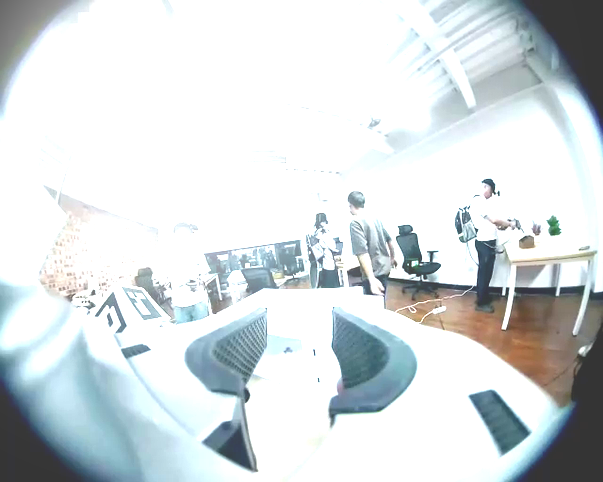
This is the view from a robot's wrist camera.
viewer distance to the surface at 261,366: 1.3 ft
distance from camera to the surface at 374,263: 3.7 ft
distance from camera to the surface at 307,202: 15.7 ft
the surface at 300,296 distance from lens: 1.6 ft
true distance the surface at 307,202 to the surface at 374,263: 13.0 ft
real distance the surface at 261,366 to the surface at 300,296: 1.0 ft
